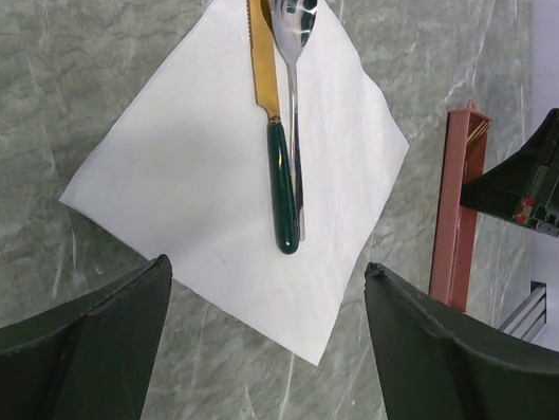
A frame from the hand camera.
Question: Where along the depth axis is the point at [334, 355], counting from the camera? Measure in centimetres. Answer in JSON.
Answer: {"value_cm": 32.1}

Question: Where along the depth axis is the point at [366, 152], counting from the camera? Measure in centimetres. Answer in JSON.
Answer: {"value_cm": 32.6}

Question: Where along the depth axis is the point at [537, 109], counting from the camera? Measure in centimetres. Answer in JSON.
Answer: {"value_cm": 57.3}

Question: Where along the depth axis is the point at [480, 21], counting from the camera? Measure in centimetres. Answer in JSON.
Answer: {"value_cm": 44.0}

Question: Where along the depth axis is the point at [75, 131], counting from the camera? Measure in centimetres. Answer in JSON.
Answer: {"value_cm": 18.7}

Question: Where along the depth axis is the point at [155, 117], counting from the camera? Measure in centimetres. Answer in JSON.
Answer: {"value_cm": 21.1}

